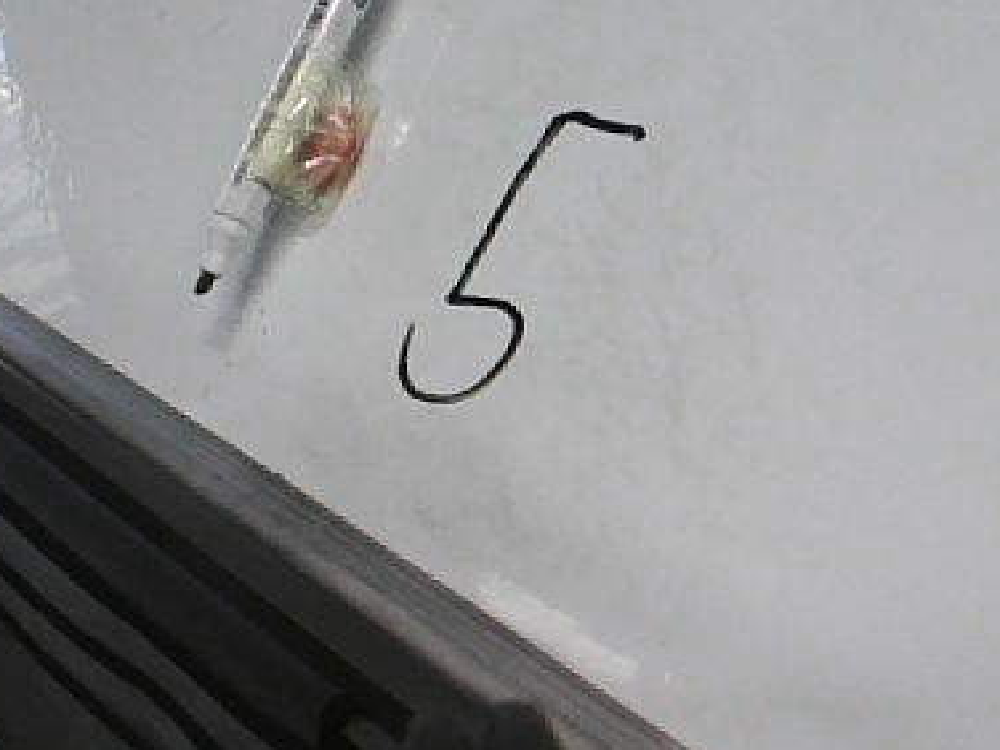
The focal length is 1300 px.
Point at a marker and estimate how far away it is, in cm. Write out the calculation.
Position in the image: (280, 152)
Edge pixels: (267, 99), (360, 144)
Size in the image = sqrt((360 - 267)^2 + (144 - 99)^2) = 103 px
True size: about 3.2 cm
Distance from the camera = focal length * true size / size in the image = 1300 * 3.2 / 103 = 40.4 cm
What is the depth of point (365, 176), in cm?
41.9
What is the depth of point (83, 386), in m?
0.46
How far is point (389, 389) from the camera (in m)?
0.38
